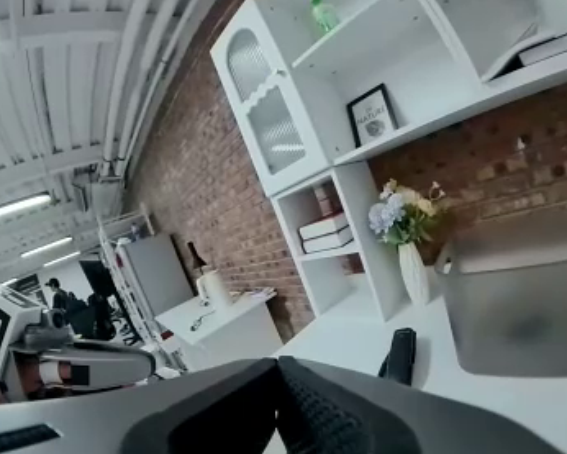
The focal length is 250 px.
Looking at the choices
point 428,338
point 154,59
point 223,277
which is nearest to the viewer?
point 428,338

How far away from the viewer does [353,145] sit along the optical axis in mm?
802

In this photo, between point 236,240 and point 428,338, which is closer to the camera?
point 428,338

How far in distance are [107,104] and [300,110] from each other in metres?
2.528

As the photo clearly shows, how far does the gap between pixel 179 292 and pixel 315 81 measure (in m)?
2.463

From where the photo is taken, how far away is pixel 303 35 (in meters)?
0.782

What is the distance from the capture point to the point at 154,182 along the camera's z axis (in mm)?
2611

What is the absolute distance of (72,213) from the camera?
356.7 centimetres

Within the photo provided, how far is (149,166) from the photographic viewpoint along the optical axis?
2596 mm

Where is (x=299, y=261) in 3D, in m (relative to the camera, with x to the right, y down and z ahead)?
(0.058, 0.128, 0.910)

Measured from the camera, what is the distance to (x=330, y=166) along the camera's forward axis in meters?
0.688

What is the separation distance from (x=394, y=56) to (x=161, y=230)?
116.17 inches

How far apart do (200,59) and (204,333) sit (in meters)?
1.707

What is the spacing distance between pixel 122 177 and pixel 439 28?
364.9 centimetres

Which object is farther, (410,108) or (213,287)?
(213,287)

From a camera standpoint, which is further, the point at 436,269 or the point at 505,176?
the point at 505,176

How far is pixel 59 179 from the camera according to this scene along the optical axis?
9.332 feet

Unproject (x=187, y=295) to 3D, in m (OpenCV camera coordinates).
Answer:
(-1.057, 0.755, 2.566)

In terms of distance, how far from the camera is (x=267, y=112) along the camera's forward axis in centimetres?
78.5

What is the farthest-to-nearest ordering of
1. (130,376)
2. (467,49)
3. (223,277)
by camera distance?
(223,277) → (467,49) → (130,376)

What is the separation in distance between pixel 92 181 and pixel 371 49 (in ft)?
12.597

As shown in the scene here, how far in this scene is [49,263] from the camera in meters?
3.568

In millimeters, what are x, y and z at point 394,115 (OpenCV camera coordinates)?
(349, -354, 717)
